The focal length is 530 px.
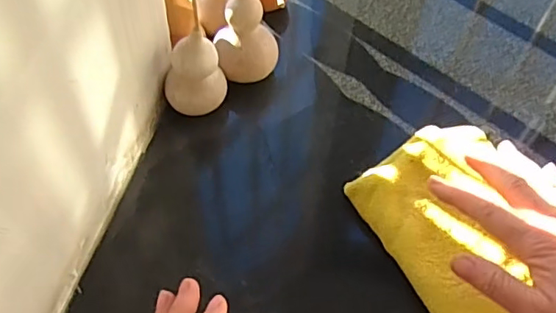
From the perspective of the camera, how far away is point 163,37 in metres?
0.444

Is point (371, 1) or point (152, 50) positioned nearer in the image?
point (152, 50)

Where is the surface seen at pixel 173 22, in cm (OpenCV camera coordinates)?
(-8.9, -11.4, 45.5)

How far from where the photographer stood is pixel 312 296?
0.397 metres

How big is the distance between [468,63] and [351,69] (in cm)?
12.0

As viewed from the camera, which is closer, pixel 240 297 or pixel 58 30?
pixel 58 30

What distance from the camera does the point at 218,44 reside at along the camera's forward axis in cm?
47.8

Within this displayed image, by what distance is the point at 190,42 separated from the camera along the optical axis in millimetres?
417

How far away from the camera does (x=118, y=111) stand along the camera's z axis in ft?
1.315

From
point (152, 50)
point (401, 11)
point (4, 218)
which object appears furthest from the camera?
point (401, 11)

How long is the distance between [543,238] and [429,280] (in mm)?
89

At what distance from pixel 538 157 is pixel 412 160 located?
0.129 m

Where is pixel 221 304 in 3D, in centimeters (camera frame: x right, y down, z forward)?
(-3.4, 8.8, 32.1)

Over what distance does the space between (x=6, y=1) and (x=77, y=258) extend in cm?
20.7

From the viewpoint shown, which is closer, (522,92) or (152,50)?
(152,50)

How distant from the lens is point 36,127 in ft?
0.977

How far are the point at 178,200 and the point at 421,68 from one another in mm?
270

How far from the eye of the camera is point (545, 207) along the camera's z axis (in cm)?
35.2

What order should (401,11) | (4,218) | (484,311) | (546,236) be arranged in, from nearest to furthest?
1. (4,218)
2. (546,236)
3. (484,311)
4. (401,11)

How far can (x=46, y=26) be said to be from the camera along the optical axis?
281 millimetres

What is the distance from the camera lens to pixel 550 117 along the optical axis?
49.5 cm

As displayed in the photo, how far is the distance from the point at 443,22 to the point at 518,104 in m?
0.123

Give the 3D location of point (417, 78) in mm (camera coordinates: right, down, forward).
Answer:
(136, -76, 517)
